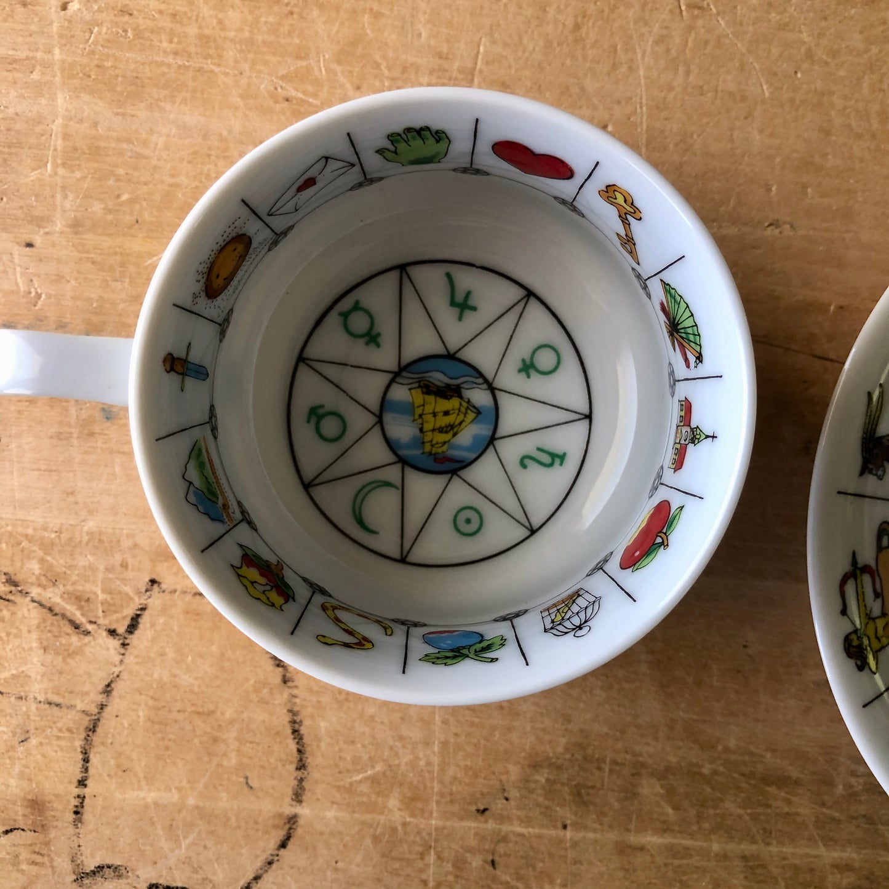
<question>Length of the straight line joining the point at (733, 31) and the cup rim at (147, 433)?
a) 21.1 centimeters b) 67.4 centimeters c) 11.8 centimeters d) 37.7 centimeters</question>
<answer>c)</answer>
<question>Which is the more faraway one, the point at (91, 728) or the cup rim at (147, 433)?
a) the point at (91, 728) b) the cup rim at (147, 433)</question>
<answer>a)</answer>
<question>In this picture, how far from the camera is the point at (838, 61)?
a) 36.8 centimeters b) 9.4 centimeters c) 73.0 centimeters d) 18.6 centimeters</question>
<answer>d)</answer>
